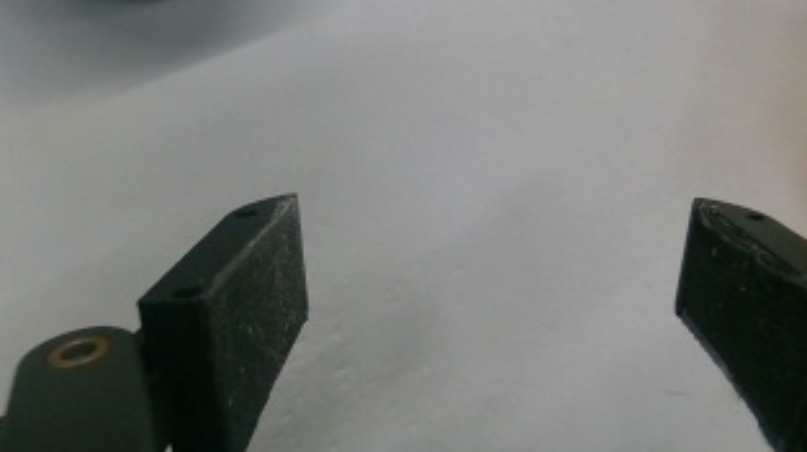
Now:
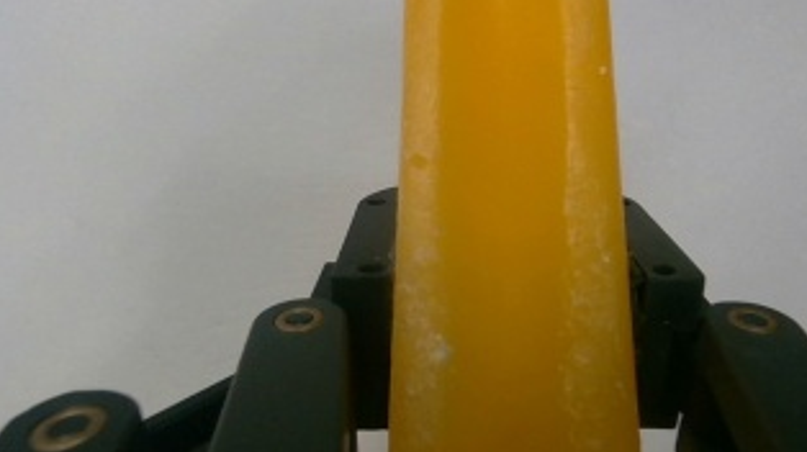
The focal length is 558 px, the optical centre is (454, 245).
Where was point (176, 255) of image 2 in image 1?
out of view
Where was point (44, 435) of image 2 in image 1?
on the gripper
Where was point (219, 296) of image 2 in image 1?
[628, 18]
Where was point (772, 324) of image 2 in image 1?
on the gripper
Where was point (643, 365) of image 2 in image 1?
on the gripper
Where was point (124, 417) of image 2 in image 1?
on the gripper
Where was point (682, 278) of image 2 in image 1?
on the gripper
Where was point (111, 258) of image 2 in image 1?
out of view
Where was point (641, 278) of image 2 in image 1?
on the gripper
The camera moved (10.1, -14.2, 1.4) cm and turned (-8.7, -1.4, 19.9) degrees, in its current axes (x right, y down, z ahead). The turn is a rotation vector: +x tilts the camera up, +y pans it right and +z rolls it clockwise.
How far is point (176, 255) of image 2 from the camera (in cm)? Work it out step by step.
In image 1: out of view, so can't triangulate
Depth ~ 17.0 cm
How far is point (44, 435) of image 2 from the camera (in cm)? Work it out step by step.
In image 1: it moves with the camera, so can't triangulate
Depth ~ 5.8 cm
